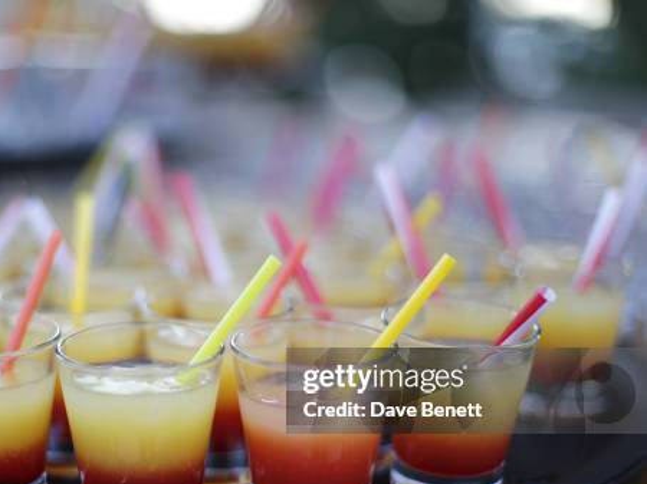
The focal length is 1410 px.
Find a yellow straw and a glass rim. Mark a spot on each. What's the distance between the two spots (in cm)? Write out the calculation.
Yellow straw: at (82, 256), depth ≈ 62.8 cm
Glass rim: at (138, 326), depth ≈ 59.8 cm
Difference across the image ≈ 4.1 cm
Depth difference = 62.8 − 59.8 = 3.0 cm
Straight-line distance = √(difference across the image² + depth difference²) = √(4.1² + 3.0²) = 5.1 cm
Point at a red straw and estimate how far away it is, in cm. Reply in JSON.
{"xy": [32, 296], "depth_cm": 58.7}
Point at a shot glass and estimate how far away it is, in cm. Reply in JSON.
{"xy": [138, 431], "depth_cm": 55.3}
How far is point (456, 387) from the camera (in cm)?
57.8
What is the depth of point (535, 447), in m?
0.636
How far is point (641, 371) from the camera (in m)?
0.690
